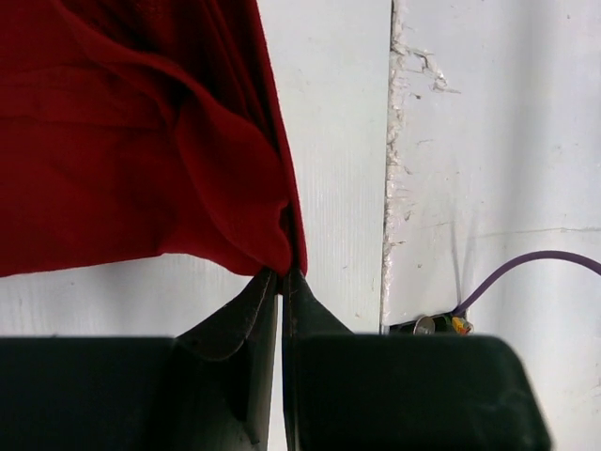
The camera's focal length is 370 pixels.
Operator: Compared with the point at 110,115, is the point at 332,236 closer to the camera?
Robot: no
Operator: How far away from the viewer does the point at 153,270 sit? [cm]
Robot: about 24 cm
Operator: Estimate, in the real 3D scene, the distance from the point at 110,115 to the point at 546,156. [cm]
Robot: about 48 cm
Operator: Report the depth value at the point at 546,156. [cm]
Robot: about 44 cm
